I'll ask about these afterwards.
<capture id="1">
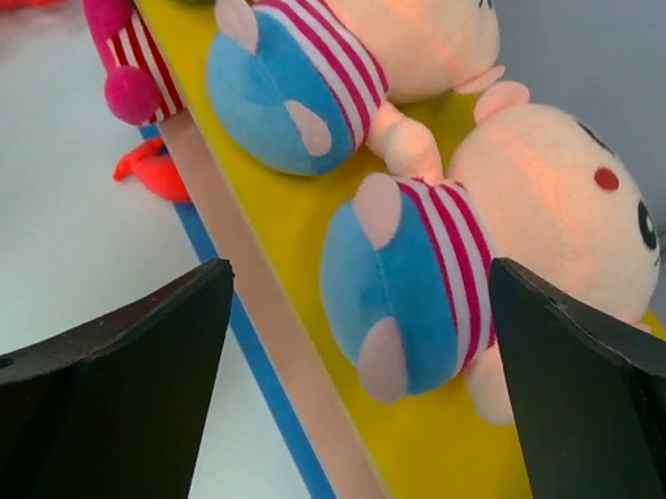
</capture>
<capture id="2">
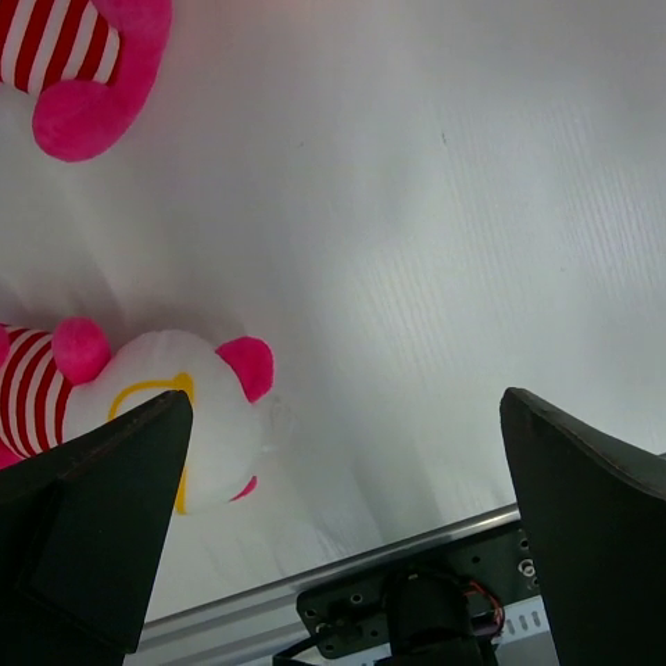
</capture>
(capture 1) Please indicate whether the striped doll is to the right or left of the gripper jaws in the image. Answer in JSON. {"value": "right"}
